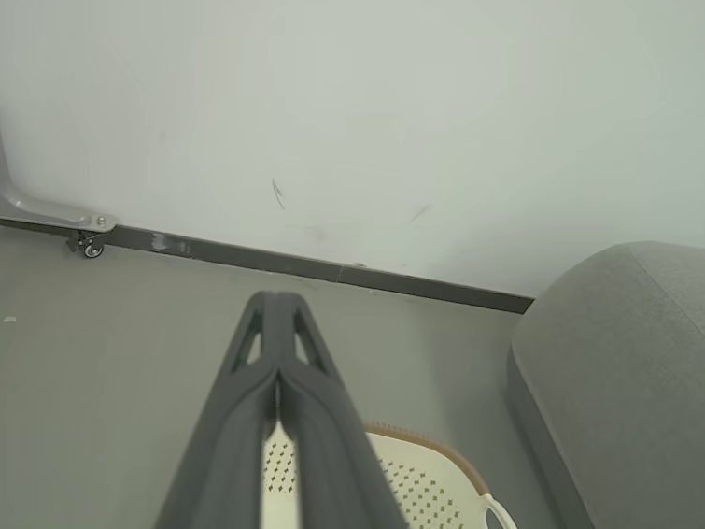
Taking point (300, 64) as the closer one, how much farther is point (375, 229), in centimetres?

That's about 20.7cm.

Taking point (44, 378) as the closer one, how much farther is point (479, 235), in centimetres?

That's about 35.3cm.

Taking point (140, 102) as the closer one, how much farther is point (549, 184), in centimetres?

That's about 19.1cm.

